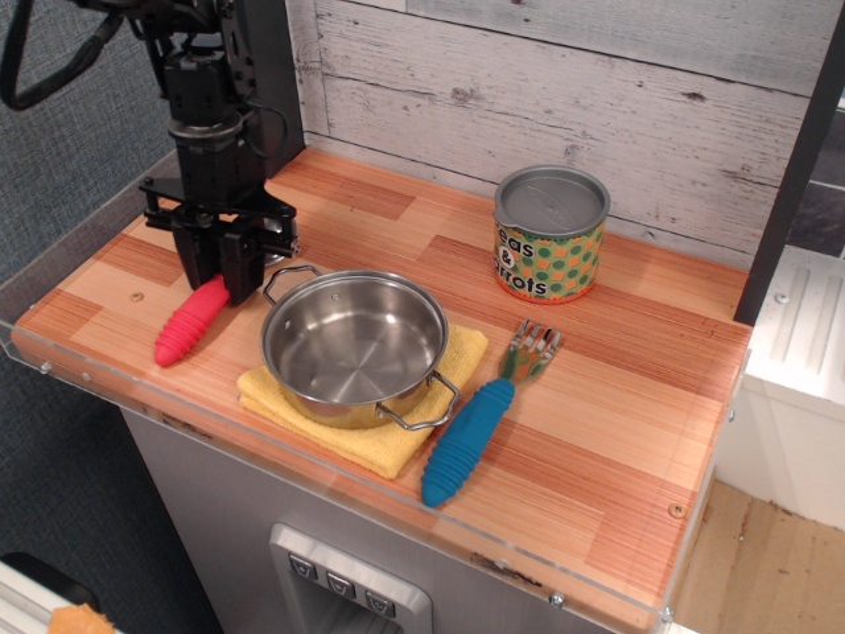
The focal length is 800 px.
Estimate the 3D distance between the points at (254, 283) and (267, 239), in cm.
4.4
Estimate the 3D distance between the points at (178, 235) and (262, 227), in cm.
5.0
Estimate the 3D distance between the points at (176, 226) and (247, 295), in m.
0.058
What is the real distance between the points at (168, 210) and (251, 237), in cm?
6.4
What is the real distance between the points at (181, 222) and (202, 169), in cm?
4.1
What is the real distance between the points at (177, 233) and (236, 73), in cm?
10.5
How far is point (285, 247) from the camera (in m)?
0.464
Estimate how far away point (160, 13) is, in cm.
36.8
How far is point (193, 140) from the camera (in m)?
0.429
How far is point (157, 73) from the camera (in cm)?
42.4
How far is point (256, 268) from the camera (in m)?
0.499
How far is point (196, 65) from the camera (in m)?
0.417
